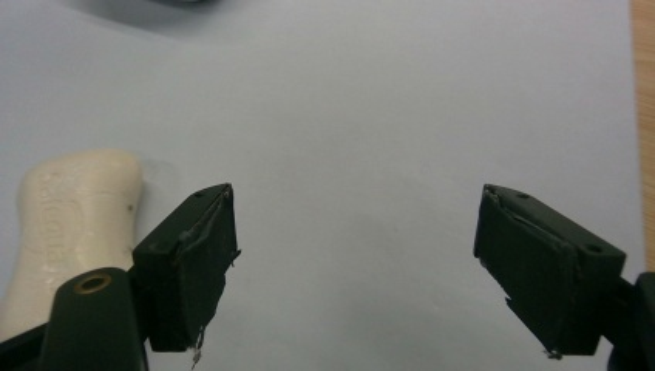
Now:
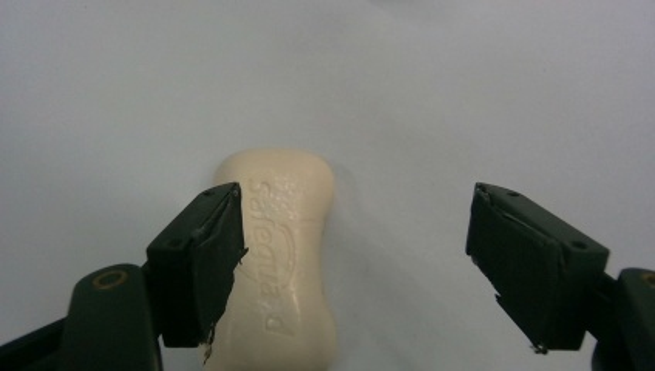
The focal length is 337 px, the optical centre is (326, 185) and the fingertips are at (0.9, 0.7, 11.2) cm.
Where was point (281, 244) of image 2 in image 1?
[69, 216]
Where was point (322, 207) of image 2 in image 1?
[119, 182]
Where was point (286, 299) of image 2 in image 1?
[72, 260]
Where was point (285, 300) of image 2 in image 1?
[71, 261]
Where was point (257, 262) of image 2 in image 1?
[44, 236]
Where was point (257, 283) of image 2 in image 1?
[43, 254]
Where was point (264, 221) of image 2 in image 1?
[53, 203]
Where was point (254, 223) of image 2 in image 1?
[43, 207]
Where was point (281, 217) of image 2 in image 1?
[69, 194]
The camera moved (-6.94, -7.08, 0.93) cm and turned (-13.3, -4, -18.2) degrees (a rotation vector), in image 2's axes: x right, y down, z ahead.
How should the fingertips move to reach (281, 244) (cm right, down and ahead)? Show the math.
Match in image 1: (69, 216)
Lens distortion: small
Corrected for the turn = (69, 216) rotated by (13.3, 4, 18.2) degrees = (112, 62)
Shift in y = 62 − 244 = -182 px
Pixels from centre = 62 − 185 = -123 px
Depth = (focal length × move down − pixels from centre × move ahead) / shift = (337 × (-7.08) − (-123) × 0.93) / (-182) = (-2385.96 − (-114.39)) / (-182) = -2271.57 / (-182) = 12.5 cm
Right of the camera = (x − centre x) × depth / focal length = (281 − 326) × 12.5 / 337 = -1.7 cm
Down from the camera = (y − centre y) × depth / focal length = (244 − 185) × 12.5 / 337 = 2.2 cm
Offset = (right, down, depth) − fingertips = (-1.7, 2.2, 12.5) − (0.9, 0.7, 11.2) = (-2.6, 1.5, 1.3) cm
Is that point where the fingertips would close? no
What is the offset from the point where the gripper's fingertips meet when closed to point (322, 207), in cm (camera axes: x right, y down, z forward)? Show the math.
Match in image 1: (119, 182)
Lens distortion: small
Corrected for the turn = (119, 182) rotated by (13.3, 4, 18.2) degrees = (164, 42)
Shift in y = 42 − 207 = -165 px
Pixels from centre = 42 − 185 = -143 px
Depth = (focal length × move down − pixels from centre × move ahead) / shift = (337 × (-7.08) − (-143) × 0.93) / (-165) = (-2385.96 − (-132.99)) / (-165) = -2252.97 / (-165) = 13.7 cm
Right of the camera = (x − centre x) × depth / focal length = (322 − 326) × 13.7 / 337 = -0.2 cm
Down from the camera = (y − centre y) × depth / focal length = (207 − 185) × 13.7 / 337 = 0.9 cm
Offset = (right, down, depth) − fingertips = (-0.2, 0.9, 13.7) − (0.9, 0.7, 11.2) = (-1.1, 0.2, 2.5) cm
Is that point where the fingertips would close? no
